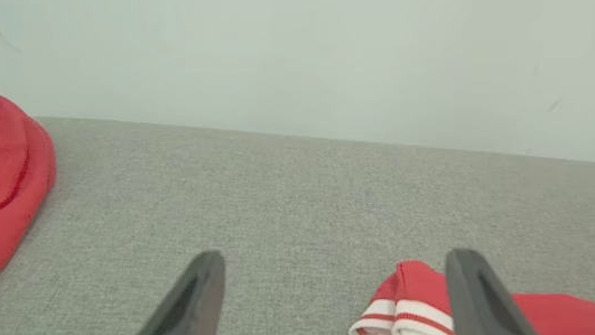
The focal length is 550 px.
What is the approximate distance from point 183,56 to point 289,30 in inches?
4.44

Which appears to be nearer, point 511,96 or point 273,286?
point 273,286

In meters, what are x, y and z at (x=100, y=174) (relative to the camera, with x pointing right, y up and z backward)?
(-0.127, -0.005, -0.364)

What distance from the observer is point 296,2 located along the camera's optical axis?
0.568 metres

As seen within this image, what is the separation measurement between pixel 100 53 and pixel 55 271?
376 mm

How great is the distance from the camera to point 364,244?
29.6 cm

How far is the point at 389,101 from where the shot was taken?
0.606 metres

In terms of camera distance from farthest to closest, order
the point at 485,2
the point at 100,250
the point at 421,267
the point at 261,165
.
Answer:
the point at 485,2 → the point at 261,165 → the point at 100,250 → the point at 421,267

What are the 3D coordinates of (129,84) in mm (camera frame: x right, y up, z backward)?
(-177, 85, -607)

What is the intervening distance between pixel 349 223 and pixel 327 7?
31.6 cm

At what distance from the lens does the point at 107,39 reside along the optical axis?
589 mm

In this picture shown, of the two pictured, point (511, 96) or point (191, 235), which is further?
point (511, 96)

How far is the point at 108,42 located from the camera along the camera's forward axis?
1.935 ft

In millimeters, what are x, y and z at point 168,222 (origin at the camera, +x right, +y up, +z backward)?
(-72, -31, -309)

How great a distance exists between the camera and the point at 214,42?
0.586 metres

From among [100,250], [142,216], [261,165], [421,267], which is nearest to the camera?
[421,267]

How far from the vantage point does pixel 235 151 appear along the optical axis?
1.324 ft

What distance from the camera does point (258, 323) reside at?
0.238m

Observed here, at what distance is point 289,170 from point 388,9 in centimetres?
26.6

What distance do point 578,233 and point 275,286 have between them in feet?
0.625

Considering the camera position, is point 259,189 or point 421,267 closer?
point 421,267

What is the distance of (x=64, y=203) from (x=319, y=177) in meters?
0.156

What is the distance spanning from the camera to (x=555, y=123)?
609 mm
